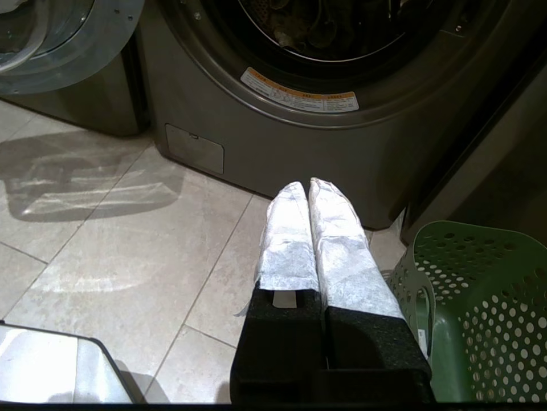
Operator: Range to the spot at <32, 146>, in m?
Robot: 1.048 meters
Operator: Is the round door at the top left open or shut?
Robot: open
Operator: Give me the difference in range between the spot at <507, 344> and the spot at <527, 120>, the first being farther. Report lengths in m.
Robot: 0.125 meters
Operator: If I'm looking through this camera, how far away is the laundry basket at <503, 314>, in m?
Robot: 0.740 meters
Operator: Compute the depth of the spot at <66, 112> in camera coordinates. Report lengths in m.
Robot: 1.073 meters
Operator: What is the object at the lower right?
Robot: a green plastic basket with holes
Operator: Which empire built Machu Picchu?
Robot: the Inca Empire
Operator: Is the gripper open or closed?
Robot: closed, or nearly so
